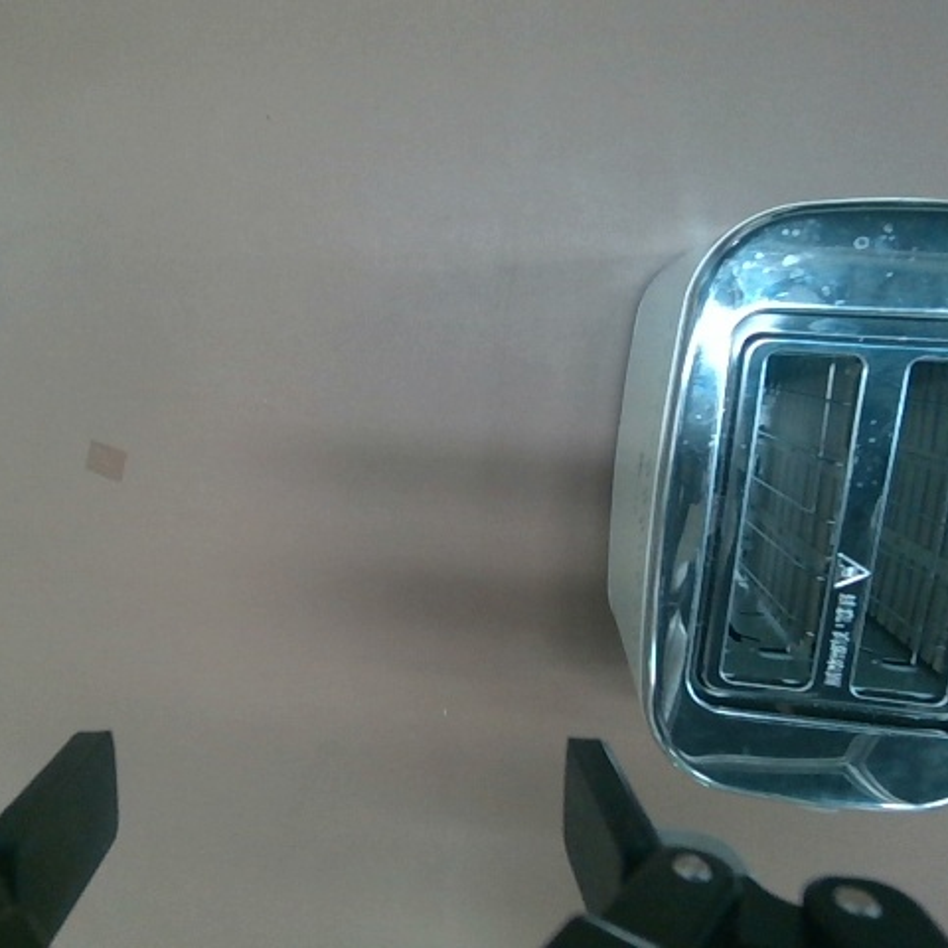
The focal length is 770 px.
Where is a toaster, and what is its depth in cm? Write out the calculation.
Location: (816, 544)
Edges: (816, 204), (816, 804)
Apparent span = 804 − 204 = 600 px
True span ≈ 24.8 cm
Distance from the camera = focal length × true span / apparent span = 770 × 24.8 / 600 = 31.8 cm
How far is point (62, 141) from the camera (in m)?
0.515
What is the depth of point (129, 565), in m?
0.559
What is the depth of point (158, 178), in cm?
50.8
